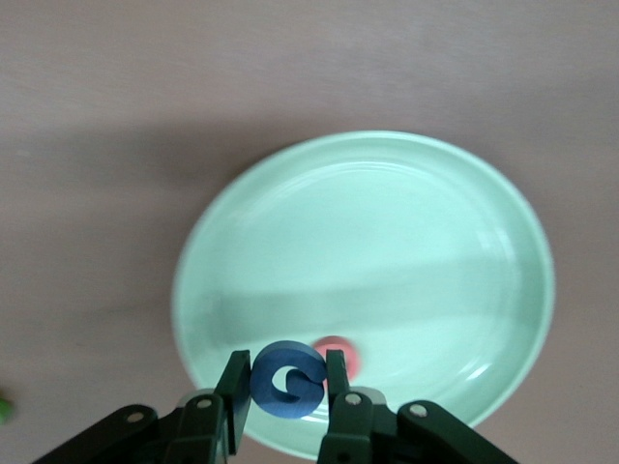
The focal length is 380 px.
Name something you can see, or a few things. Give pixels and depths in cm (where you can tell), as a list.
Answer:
- mint green plate [387, 232]: 20.3 cm
- pink letter [346, 354]

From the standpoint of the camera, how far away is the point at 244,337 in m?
0.22

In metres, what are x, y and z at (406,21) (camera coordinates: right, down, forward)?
(0.044, -0.099, 0.174)

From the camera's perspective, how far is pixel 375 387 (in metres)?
0.23

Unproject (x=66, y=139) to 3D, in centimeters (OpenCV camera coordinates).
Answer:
(-12.4, -4.8, 18.8)

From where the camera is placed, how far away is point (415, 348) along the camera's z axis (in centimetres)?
22.5

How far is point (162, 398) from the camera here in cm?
24.0

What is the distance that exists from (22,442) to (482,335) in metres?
0.30

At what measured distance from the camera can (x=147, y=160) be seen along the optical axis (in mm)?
192

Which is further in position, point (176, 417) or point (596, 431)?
point (596, 431)

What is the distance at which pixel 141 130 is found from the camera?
187 millimetres

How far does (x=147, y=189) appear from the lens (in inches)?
7.74

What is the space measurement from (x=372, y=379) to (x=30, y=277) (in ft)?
0.69

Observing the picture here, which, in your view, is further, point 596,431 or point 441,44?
point 596,431

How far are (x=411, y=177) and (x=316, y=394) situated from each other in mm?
114

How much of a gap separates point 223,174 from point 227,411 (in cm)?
11.6

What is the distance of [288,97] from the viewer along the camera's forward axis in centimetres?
18.4

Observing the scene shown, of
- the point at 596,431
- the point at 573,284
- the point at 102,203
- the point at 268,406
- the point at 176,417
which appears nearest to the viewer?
the point at 176,417
